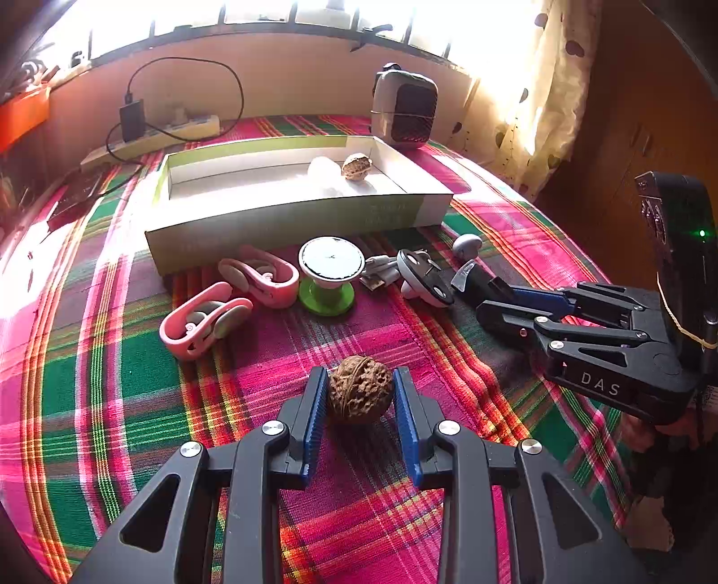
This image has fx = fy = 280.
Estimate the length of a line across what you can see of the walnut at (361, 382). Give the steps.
Real span: about 2.9 cm
Endpoints: (357, 424), (364, 356)
Apparent span = sqrt((364 - 357)^2 + (424 - 356)^2) = 68 px
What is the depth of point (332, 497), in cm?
9.5
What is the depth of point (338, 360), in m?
0.140
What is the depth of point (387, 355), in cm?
14.7
